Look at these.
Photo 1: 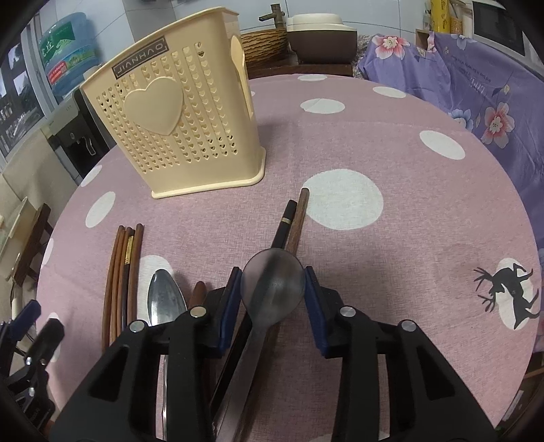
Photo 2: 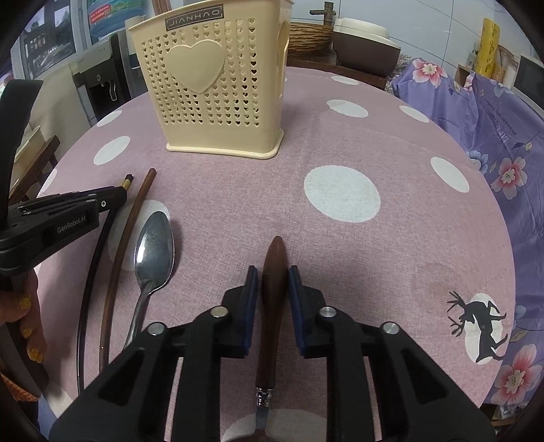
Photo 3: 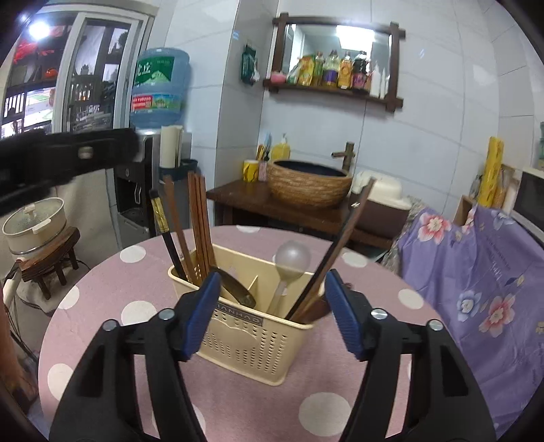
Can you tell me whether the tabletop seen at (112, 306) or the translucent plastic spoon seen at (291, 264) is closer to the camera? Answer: The translucent plastic spoon.
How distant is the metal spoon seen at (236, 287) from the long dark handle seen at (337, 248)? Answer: About 10.0cm.
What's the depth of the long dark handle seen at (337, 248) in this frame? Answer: About 19.2cm.
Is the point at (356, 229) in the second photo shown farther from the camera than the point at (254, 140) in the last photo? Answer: No.
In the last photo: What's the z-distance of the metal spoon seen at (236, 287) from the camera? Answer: About 17.8cm.
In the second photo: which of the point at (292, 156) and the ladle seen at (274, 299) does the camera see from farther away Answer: The point at (292, 156).
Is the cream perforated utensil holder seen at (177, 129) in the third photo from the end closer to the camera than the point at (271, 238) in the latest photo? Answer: Yes.
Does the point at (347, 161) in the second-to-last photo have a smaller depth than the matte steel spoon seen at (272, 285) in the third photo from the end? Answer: No.
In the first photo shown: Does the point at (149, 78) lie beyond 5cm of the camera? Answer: Yes.
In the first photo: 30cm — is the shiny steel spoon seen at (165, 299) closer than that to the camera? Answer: Yes.
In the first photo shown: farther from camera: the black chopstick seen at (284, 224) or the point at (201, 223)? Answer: The point at (201, 223).
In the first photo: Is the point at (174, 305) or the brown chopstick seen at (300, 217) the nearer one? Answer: The point at (174, 305).
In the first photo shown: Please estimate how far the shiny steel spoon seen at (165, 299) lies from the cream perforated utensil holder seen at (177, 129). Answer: About 12.8cm.
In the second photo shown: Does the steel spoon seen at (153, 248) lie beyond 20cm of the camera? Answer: No.
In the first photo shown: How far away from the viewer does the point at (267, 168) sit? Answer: About 20.7cm.
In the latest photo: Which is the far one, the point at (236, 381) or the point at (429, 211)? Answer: The point at (429, 211).
